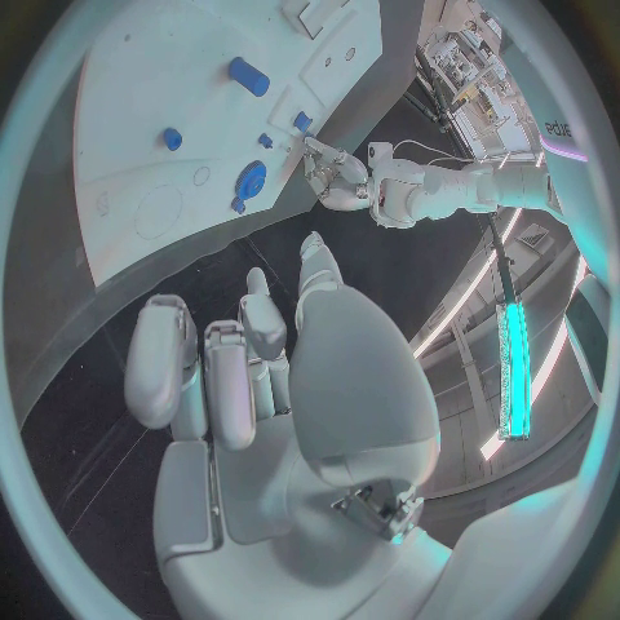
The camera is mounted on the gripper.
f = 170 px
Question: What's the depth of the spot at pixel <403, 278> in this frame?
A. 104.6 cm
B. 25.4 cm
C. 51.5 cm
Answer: A

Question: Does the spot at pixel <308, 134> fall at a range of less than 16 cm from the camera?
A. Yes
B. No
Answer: B

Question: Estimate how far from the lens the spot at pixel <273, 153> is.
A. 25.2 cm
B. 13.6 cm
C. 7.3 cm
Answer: A

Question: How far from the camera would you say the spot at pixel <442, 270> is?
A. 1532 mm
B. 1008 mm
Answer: B

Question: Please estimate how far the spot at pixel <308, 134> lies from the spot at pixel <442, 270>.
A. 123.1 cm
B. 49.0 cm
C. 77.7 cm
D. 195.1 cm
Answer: A

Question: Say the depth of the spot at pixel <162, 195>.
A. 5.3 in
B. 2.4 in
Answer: A

